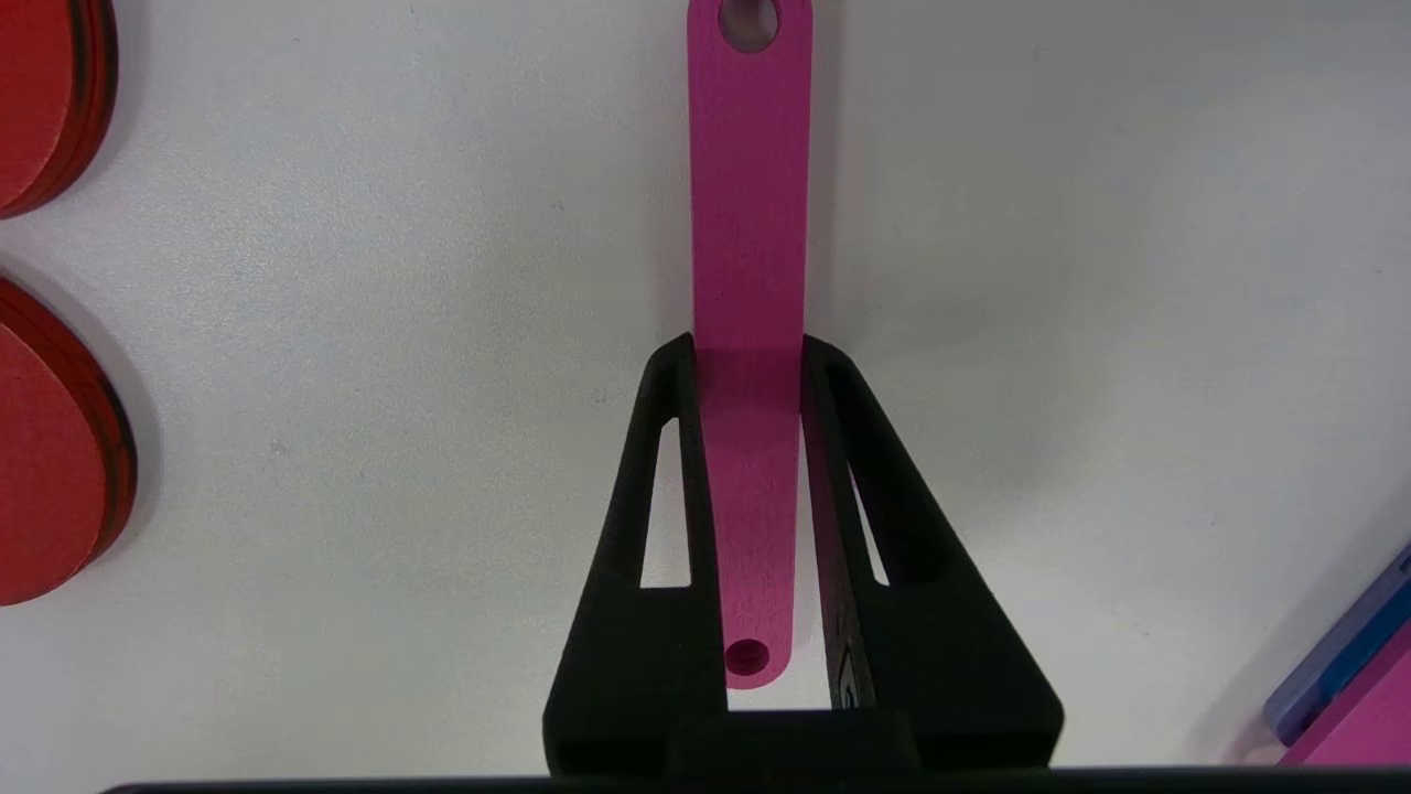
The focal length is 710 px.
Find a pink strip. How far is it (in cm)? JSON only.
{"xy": [746, 84], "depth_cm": 9.7}
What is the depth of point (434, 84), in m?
0.11
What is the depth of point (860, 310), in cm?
12.2
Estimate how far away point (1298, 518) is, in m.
0.13
